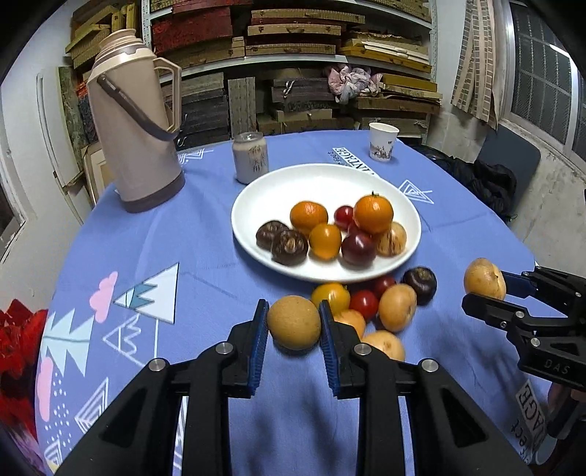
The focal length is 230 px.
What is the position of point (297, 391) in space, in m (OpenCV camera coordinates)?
(0.003, 0.123, 0.167)

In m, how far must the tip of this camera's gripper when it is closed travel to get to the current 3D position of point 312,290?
0.114

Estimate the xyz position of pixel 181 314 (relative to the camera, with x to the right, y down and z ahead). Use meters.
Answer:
(-0.125, 0.072, 0.220)

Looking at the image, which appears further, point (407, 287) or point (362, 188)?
point (362, 188)

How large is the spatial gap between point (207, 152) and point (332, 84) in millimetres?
1021

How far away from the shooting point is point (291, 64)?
102.8cm

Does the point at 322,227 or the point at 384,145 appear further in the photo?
the point at 384,145

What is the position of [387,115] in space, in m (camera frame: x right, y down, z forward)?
(0.619, -0.893, 1.214)

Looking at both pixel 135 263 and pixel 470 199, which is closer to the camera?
pixel 135 263

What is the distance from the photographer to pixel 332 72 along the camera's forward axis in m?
1.069

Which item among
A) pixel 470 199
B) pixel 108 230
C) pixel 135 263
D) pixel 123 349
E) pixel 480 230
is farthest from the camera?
pixel 470 199

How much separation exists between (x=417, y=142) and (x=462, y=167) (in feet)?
2.069

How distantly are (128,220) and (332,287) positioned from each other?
402 mm

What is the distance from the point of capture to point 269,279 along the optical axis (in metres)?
0.253

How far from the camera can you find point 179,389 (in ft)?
0.198

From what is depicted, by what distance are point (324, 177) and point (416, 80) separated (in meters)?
1.472

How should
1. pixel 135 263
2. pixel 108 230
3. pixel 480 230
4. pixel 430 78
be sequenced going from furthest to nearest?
pixel 430 78
pixel 108 230
pixel 480 230
pixel 135 263

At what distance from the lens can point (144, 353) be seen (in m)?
0.183

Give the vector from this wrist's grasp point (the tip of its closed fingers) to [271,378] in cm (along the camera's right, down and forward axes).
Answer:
(-2.0, 8.0, 4.5)

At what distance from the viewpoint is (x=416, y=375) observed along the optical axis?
2.45 inches

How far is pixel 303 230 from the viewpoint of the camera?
268 millimetres

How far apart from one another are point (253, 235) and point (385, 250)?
164 millimetres

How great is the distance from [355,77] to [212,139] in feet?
3.165

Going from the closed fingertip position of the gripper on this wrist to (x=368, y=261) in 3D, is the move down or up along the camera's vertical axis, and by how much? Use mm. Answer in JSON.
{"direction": "up", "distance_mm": 21}

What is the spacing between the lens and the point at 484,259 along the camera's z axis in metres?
0.127

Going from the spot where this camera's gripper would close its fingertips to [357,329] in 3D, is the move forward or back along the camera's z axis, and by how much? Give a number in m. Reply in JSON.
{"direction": "forward", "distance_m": 0.045}

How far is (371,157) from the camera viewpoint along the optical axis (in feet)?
1.628
